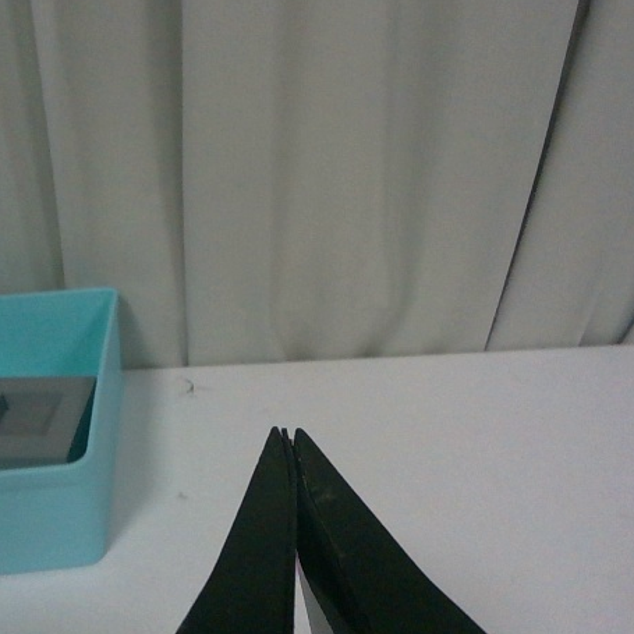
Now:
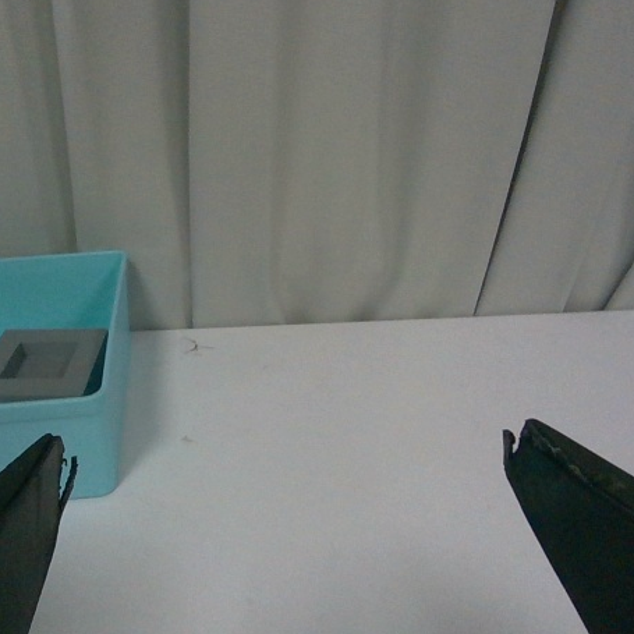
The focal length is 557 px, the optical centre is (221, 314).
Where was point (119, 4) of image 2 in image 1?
[105, 29]
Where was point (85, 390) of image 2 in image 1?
[69, 454]
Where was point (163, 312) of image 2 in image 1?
[157, 350]
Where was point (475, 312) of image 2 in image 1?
[487, 347]
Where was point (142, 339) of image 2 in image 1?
[135, 379]
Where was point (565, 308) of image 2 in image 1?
[581, 342]
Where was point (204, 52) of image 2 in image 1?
[197, 79]
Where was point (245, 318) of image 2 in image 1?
[244, 355]
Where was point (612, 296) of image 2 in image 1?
[630, 328]
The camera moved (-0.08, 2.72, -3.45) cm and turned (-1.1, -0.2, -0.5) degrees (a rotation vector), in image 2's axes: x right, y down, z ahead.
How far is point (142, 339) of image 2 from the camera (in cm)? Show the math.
Same point in image 1: (135, 379)
Lens distortion: small
Corrected for the turn = (135, 379) rotated by (1.1, 0.2, 0.5) degrees = (137, 367)
Parallax in y = 367 - 339 = 28 px
Pixels from centre = 367 - 314 = 53 px
Depth = (focal length * move down - pixels from centre * move ahead) / parallax = (557 * 2.72 - 53 * (-3.45)) / 28 = (1515.04 - (-182.85)) / 28 = 1697.89 / 28 = 60.6 cm
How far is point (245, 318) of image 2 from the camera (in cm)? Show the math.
Same point in image 1: (244, 355)
Lens distortion: small
Corrected for the turn = (244, 355) rotated by (1.1, 0.2, 0.5) degrees = (246, 344)
Parallax in y = 344 - 318 = 26 px
Pixels from centre = 344 - 314 = 30 px
Depth = (focal length * move down - pixels from centre * move ahead) / parallax = (557 * 2.72 - 30 * (-3.45)) / 26 = (1515.04 - (-103.5)) / 26 = 1618.54 / 26 = 62.3 cm
